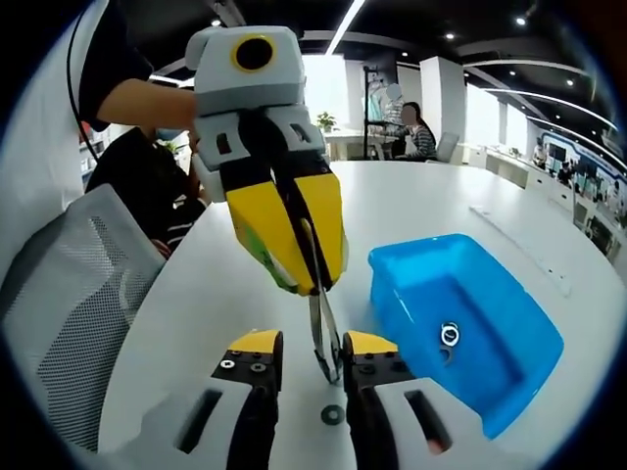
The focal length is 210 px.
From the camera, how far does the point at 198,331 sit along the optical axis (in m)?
0.156

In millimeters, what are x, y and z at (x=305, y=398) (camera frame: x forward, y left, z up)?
(111, 7, -108)

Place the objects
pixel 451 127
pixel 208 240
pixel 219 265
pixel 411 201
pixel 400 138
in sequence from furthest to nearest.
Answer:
pixel 451 127 → pixel 400 138 → pixel 411 201 → pixel 208 240 → pixel 219 265

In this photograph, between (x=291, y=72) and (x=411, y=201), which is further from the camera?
(x=411, y=201)

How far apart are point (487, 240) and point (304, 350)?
0.320m

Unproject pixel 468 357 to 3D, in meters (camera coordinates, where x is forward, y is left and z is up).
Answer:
(0.113, -0.126, -0.097)

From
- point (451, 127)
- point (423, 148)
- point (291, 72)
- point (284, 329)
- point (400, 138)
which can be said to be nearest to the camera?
point (291, 72)

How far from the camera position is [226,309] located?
18.1 centimetres

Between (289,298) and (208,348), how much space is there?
9.2 centimetres

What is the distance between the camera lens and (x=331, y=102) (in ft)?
11.204

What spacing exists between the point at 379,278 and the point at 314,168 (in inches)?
3.91

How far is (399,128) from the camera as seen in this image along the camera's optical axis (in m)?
1.992

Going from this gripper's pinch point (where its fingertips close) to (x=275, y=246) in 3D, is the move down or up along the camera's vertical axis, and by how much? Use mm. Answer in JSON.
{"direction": "up", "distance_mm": 59}

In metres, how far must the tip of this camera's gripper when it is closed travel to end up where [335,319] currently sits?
0.046

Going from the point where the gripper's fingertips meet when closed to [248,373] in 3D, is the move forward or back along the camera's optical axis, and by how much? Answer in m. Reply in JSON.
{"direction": "back", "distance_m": 0.060}

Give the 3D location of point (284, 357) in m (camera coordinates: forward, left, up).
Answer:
(0.139, 0.023, -0.091)

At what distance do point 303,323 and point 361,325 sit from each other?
50mm

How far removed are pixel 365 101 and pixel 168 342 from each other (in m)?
2.043

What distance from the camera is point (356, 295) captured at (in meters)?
0.193

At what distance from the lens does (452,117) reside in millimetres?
2871

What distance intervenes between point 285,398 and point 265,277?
0.437 feet

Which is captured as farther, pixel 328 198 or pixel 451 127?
pixel 451 127

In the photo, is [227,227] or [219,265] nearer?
[219,265]

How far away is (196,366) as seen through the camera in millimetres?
125

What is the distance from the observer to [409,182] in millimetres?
493

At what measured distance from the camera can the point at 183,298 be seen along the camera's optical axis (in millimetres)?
191

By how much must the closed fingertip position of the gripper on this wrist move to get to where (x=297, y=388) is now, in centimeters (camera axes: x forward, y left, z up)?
(-0.8, 1.6, -4.3)
